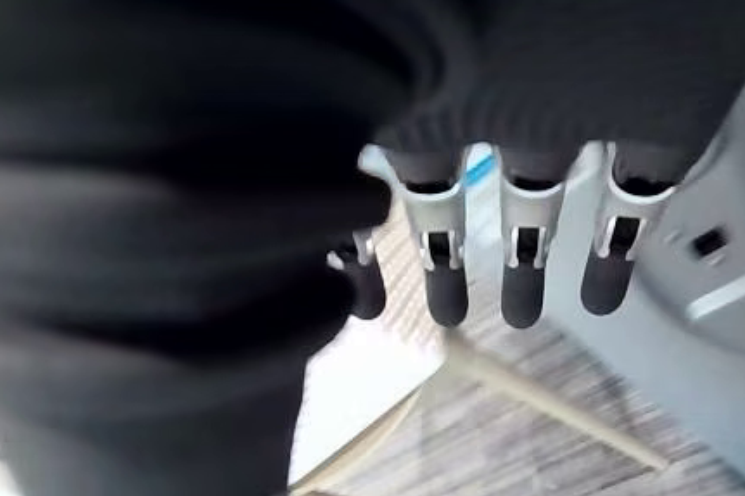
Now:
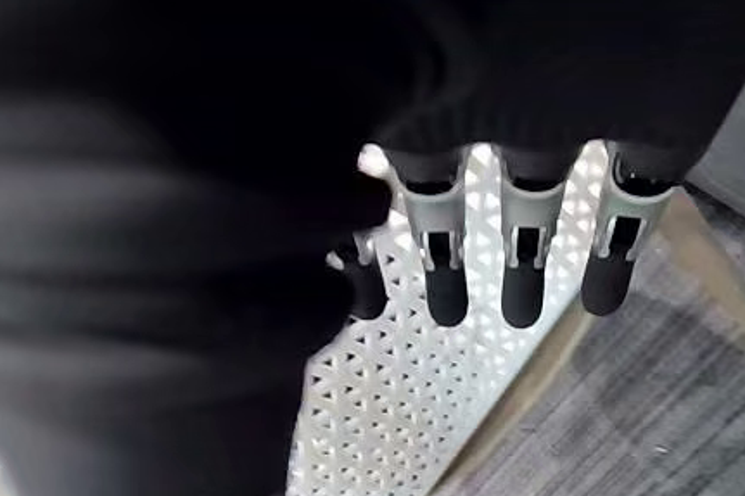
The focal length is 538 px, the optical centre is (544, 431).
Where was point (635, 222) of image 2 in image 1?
on the gripper
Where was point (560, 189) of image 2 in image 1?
on the gripper
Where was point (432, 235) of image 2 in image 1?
on the gripper
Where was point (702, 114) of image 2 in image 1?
on the gripper
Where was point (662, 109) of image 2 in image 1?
on the gripper
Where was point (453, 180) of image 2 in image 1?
on the gripper
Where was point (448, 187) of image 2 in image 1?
on the gripper
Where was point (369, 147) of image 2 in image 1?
on the gripper
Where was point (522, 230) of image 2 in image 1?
on the gripper
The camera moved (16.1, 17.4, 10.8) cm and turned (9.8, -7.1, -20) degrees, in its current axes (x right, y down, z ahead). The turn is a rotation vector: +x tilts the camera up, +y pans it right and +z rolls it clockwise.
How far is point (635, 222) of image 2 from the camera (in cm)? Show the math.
Match in image 1: it moves with the camera, so can't triangulate
Estimated depth ≈ 13.7 cm
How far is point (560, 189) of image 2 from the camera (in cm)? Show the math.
Match in image 1: it moves with the camera, so can't triangulate
Estimated depth ≈ 13.9 cm
